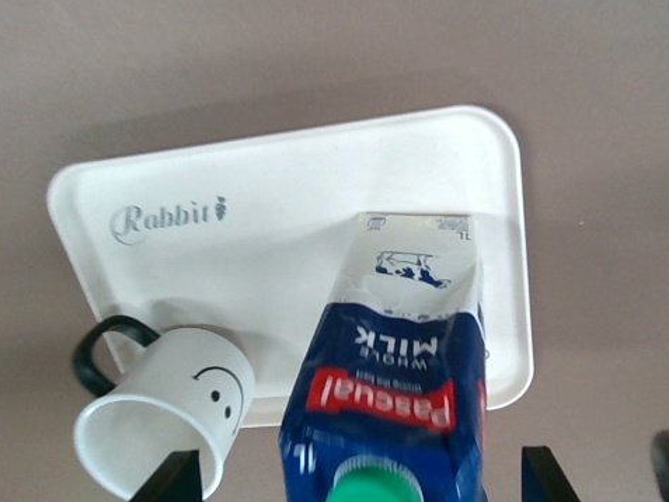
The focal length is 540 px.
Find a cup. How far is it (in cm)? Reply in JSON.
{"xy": [184, 396], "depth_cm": 33.0}
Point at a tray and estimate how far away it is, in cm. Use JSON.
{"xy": [223, 236], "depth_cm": 36.6}
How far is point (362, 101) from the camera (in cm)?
32.8
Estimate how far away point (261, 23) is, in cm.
31.3
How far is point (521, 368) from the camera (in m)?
0.393
